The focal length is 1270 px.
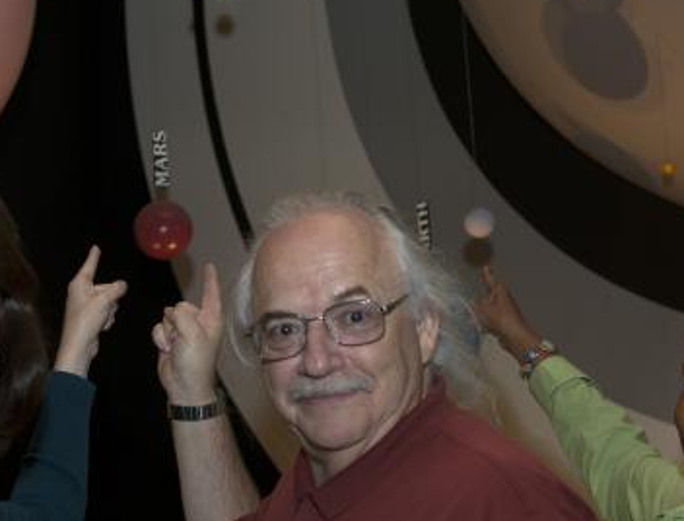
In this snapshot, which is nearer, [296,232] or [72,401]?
[296,232]

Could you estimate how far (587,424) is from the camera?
220cm

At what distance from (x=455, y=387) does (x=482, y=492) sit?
365mm

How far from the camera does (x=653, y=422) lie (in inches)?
113

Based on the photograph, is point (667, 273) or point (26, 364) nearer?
point (26, 364)

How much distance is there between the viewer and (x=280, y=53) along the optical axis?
3.30 metres

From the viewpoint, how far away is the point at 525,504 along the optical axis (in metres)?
1.27

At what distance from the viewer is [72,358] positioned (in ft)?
6.10

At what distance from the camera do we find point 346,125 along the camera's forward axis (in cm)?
323

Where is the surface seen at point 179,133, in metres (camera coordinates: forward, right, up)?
(3.36, -0.43, 0.33)

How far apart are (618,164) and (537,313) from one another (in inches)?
21.1

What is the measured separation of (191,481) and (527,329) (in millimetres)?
795

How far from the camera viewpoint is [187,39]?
341cm

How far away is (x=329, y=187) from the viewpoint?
3.17 meters

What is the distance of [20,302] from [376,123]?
6.12 feet

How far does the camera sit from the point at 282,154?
10.7 ft

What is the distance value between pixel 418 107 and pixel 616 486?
1.35 m

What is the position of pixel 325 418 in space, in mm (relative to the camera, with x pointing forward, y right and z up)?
(1452, -19, -183)

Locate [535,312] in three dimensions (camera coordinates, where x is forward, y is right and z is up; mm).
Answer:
(2991, 455, -122)

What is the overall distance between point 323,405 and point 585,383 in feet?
3.09

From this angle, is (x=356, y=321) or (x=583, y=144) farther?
(x=583, y=144)

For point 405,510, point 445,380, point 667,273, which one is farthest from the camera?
point 667,273

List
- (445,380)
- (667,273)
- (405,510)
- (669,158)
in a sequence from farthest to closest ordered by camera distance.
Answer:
1. (667,273)
2. (669,158)
3. (445,380)
4. (405,510)
